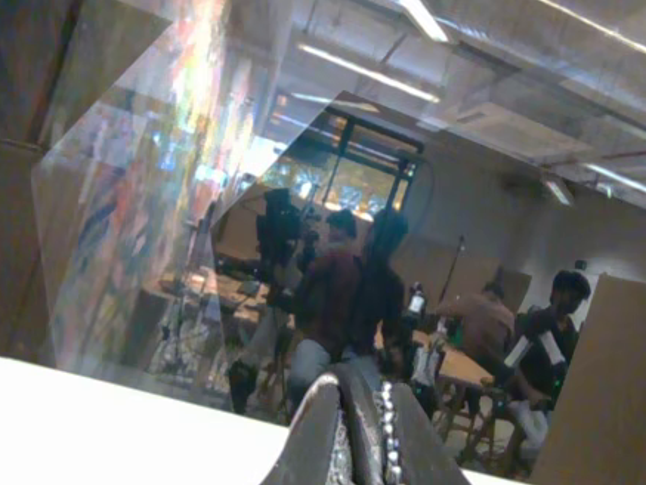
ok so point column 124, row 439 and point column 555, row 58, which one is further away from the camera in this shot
Point column 555, row 58

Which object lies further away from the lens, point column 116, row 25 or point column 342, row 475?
Point column 116, row 25

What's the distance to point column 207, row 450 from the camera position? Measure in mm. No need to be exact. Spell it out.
Five hundred seventy-seven millimetres

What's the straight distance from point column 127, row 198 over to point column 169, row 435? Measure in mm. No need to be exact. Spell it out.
Two hundred eighty-six millimetres

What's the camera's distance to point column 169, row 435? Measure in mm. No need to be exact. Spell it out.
Five hundred seventy-four millimetres

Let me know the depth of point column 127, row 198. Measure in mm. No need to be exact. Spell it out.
Six hundred eight millimetres

